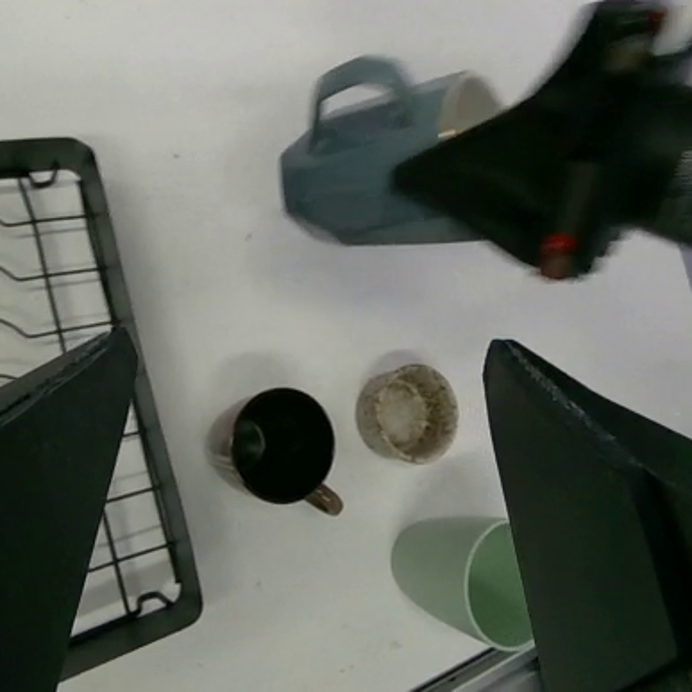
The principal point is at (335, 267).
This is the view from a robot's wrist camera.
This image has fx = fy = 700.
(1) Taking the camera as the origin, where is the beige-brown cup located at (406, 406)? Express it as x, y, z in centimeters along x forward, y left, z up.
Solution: (54.7, -5.6, -10.9)
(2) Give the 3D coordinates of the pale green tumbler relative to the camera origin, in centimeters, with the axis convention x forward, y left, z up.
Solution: (44.1, -7.6, -18.9)
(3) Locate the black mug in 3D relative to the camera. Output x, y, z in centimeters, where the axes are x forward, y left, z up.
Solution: (46.7, 4.2, -11.9)
